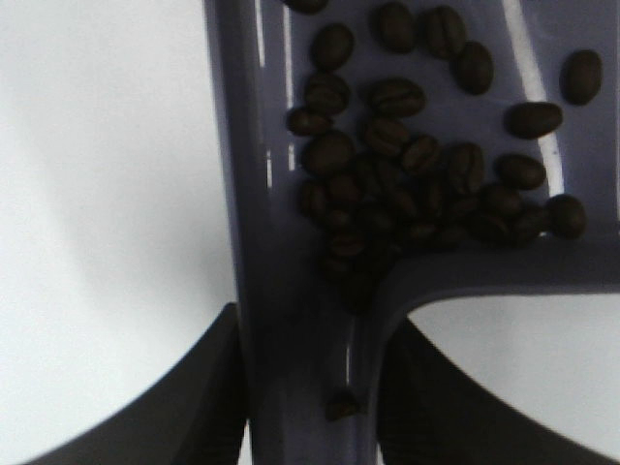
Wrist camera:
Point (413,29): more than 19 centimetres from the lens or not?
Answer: nope
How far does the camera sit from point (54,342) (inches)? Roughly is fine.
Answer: Its depth is about 6 inches.
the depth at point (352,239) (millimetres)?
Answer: Its depth is about 125 millimetres.
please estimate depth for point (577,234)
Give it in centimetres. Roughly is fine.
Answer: Roughly 12 centimetres.
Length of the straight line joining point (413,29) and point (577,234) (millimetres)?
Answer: Somewhere around 66 millimetres.
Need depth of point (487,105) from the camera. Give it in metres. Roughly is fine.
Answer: The depth is 0.12 metres.
